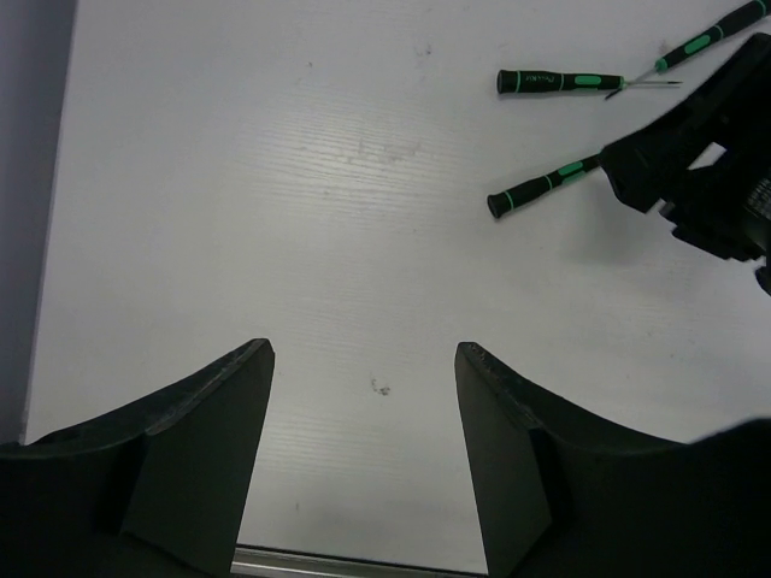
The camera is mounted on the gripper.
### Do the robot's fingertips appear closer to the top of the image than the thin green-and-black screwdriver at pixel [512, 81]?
no

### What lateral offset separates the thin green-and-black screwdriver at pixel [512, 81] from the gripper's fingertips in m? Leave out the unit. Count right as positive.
0.105

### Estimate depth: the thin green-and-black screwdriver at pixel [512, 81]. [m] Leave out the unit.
0.360

